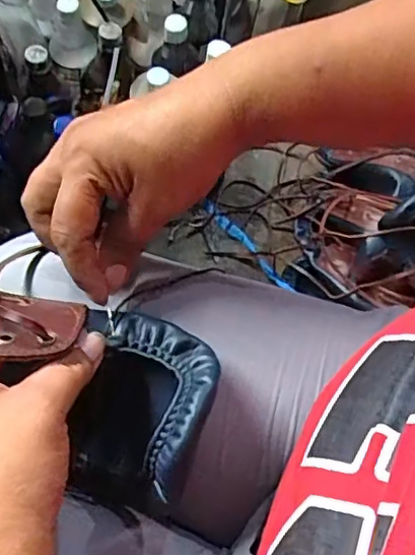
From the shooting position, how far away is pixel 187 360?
301mm

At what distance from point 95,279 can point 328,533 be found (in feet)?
0.54

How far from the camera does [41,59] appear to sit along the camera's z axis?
740mm

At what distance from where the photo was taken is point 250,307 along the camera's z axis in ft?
1.15

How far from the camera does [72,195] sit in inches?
11.23

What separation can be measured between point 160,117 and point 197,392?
130 millimetres

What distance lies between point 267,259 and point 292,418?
0.52m

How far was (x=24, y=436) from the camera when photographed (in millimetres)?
232

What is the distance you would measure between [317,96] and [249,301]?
4.82 inches

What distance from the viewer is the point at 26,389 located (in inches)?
9.87

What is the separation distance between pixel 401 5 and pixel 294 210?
57.8cm

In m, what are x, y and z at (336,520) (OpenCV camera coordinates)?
(0.045, 0.084, 0.206)

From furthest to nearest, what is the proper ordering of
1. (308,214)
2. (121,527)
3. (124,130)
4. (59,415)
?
(308,214), (121,527), (124,130), (59,415)

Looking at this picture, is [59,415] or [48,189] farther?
[48,189]

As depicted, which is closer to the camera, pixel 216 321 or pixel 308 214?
pixel 216 321

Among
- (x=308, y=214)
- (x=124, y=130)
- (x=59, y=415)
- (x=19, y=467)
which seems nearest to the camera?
(x=19, y=467)

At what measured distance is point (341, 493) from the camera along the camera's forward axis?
212 millimetres

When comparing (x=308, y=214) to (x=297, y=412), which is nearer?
(x=297, y=412)

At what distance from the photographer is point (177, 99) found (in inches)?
11.36

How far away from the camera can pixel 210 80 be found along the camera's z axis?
0.29 meters

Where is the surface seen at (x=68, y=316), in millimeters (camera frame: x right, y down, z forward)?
(-71, 20, 303)

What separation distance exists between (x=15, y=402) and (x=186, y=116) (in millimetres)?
151

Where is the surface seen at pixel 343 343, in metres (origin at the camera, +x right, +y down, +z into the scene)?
(0.078, 0.038, 0.344)
